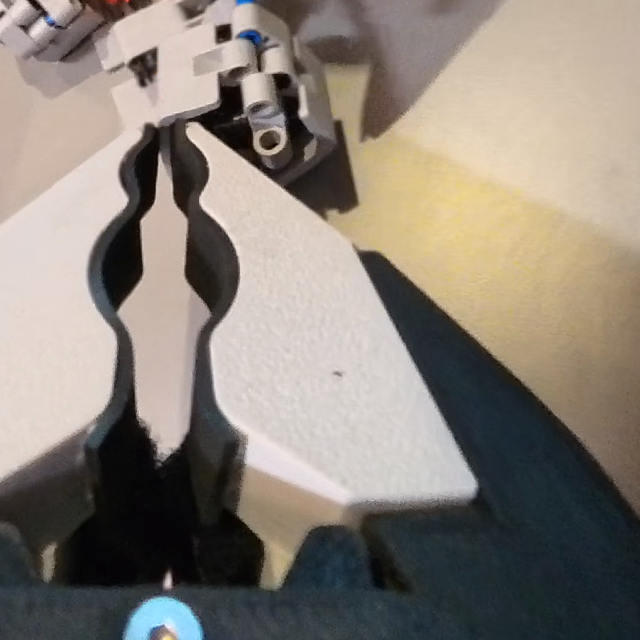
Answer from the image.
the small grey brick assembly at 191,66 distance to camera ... 13 cm
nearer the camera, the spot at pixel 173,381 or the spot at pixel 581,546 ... the spot at pixel 581,546
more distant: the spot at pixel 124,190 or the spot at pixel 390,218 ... the spot at pixel 390,218
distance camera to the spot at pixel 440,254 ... 16 cm
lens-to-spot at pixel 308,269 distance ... 9 cm
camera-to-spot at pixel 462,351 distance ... 9 cm
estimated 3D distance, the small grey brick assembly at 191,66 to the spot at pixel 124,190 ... 5 cm
